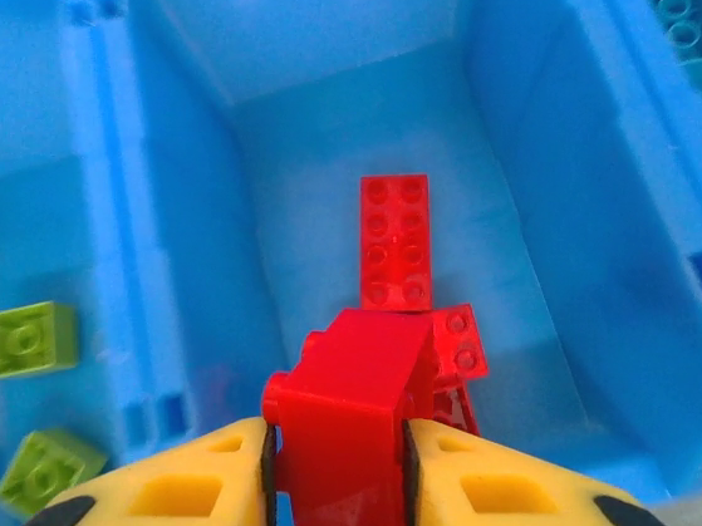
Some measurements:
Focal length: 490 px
Please report the distance between the lens and the spot at pixel (14, 499). [cm]
22 centimeters
Please report the distance between the lens and the spot at pixel (495, 40). [cm]
21 centimeters
Please report the distance between the lens and the spot at pixel (686, 319). [cm]
13 centimeters
Please report the distance between the lens and the spot at pixel (695, 193). [cm]
13 centimeters
Please report the distance between the lens and the spot at pixel (629, 152). [cm]
13 centimeters
Please report the distance between the lens and the spot at pixel (116, 398). [cm]
13 centimeters
the depth at the spot at pixel (558, 414) (cm)?
22 centimeters
Distance of the spot at pixel (558, 414) relative to the spot at pixel (14, 499) (cm)?
25 centimeters
